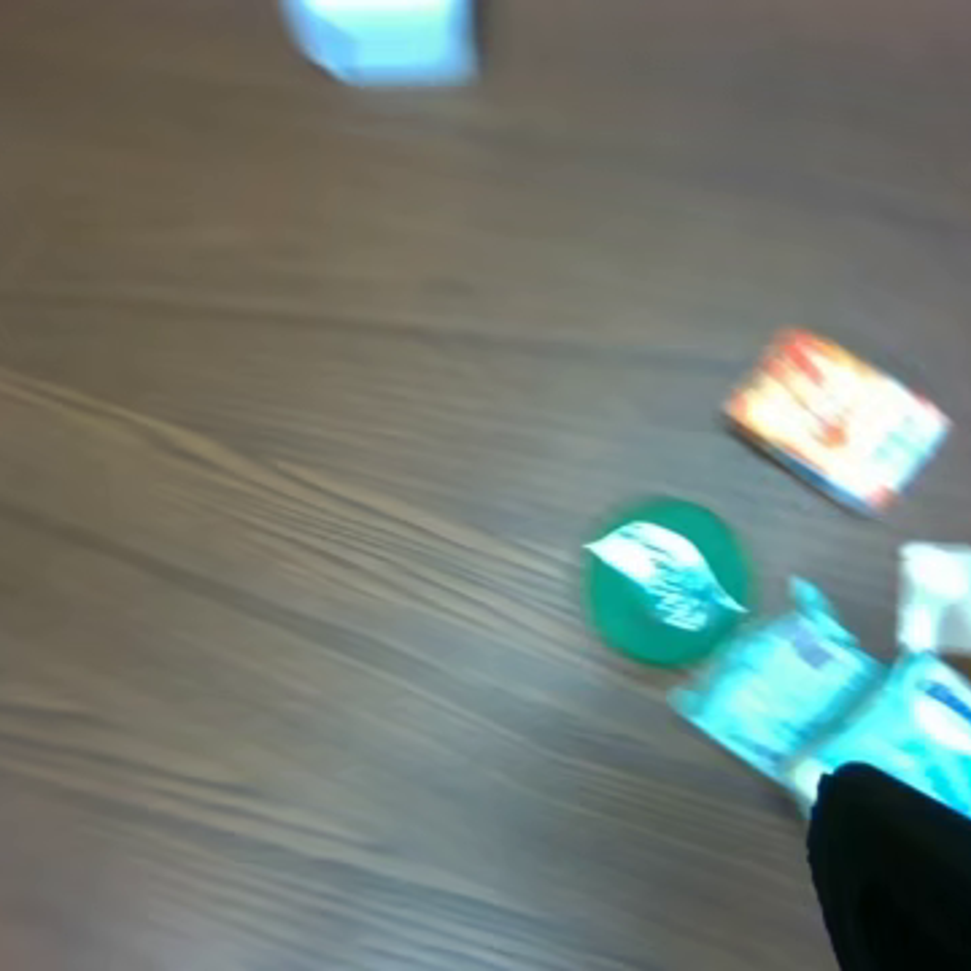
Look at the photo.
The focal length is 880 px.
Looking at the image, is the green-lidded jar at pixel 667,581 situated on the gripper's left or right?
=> right
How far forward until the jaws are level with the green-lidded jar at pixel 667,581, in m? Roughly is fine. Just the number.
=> 0.22
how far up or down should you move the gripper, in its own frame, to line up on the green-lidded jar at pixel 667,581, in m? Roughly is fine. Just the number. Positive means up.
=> -0.10
